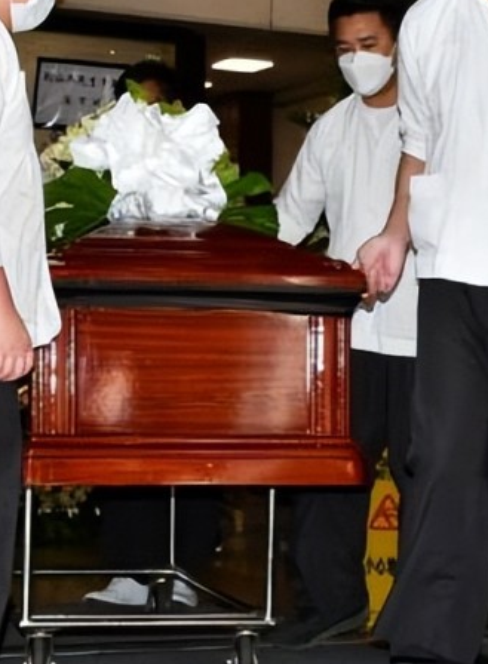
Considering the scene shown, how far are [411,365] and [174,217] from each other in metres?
0.98

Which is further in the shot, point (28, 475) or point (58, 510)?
point (58, 510)

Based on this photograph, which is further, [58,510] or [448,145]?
[58,510]

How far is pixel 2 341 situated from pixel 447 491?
3.97 feet

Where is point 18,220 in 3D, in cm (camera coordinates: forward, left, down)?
(373, 45, -22)

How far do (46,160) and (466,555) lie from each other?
1.66m

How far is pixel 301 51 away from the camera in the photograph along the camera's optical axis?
10.2m

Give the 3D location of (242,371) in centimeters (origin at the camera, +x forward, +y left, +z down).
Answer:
(442, 0, 9)

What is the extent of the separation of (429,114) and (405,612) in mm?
1183

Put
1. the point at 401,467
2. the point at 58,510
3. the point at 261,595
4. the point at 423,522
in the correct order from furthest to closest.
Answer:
the point at 58,510 → the point at 261,595 → the point at 401,467 → the point at 423,522

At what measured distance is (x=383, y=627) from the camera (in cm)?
433

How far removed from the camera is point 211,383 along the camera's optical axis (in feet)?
14.4

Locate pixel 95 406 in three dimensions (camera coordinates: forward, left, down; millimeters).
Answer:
(4366, 344, 174)

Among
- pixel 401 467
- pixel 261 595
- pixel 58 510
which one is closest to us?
pixel 401 467

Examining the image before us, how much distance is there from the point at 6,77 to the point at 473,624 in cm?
164

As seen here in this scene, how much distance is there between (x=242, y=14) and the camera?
9797 mm

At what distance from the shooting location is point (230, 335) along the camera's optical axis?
442 cm

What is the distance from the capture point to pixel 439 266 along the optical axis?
4.29 m

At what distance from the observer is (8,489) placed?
12.0 feet

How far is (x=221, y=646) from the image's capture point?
18.0 ft

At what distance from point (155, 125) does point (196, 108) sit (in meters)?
0.13

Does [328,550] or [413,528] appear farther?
[328,550]

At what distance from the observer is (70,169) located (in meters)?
4.71
